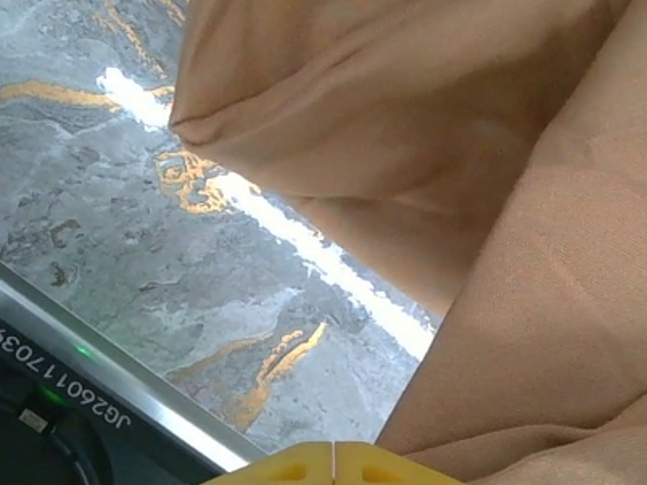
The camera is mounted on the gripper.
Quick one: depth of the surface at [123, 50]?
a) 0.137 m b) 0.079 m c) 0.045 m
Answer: a
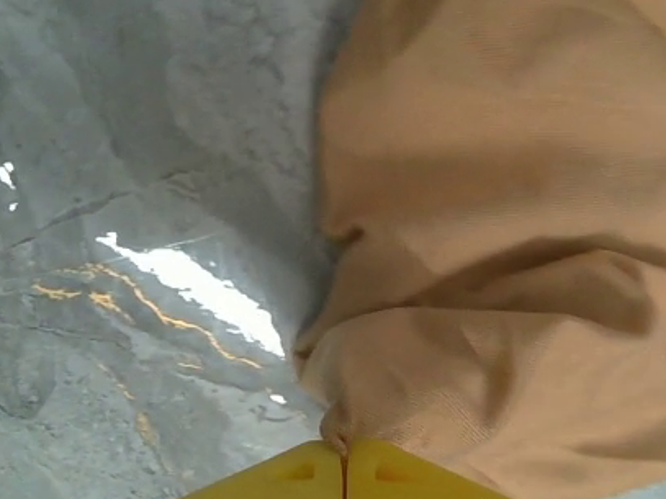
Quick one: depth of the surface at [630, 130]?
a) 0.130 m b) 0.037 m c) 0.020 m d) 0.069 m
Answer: a
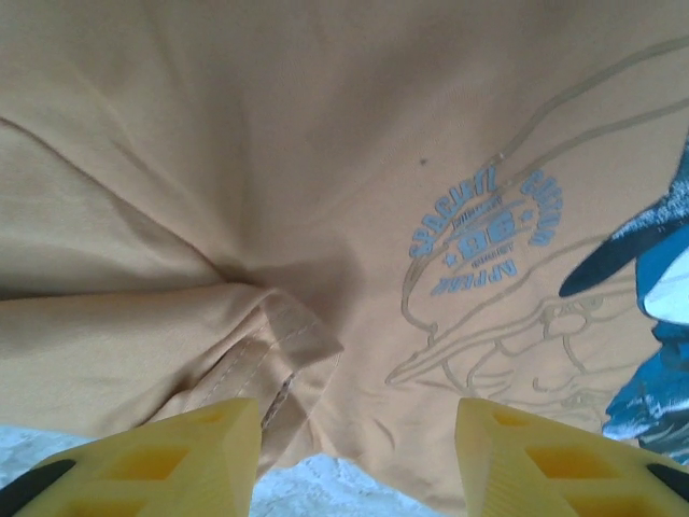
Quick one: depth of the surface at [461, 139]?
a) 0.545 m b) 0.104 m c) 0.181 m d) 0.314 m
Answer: b
